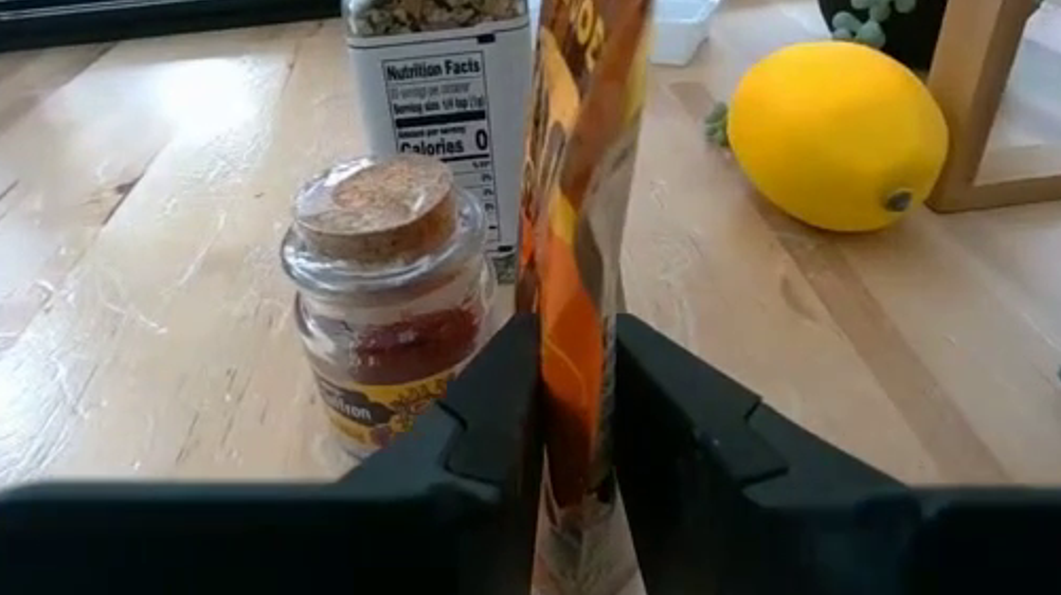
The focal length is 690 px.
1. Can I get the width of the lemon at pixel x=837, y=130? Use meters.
0.059 m
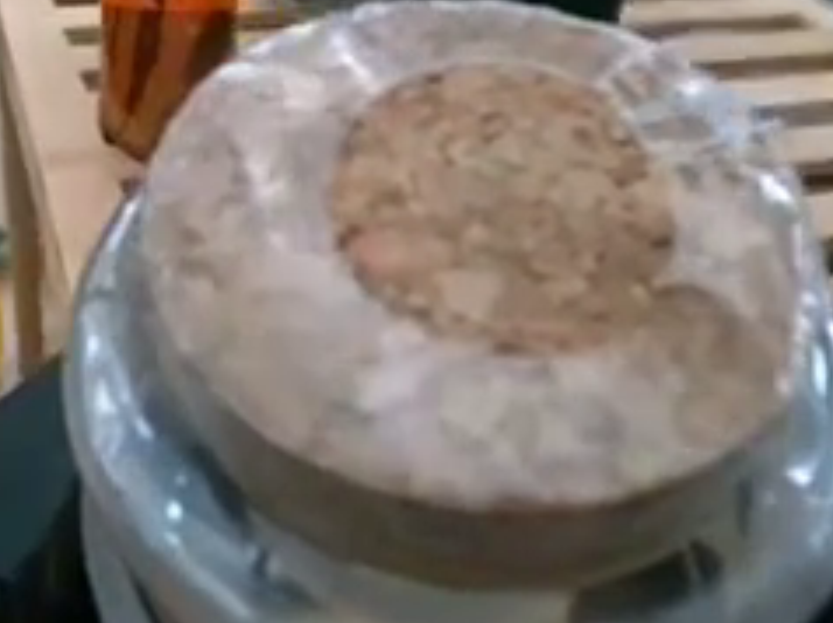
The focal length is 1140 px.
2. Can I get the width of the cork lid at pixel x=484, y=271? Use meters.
0.034 m
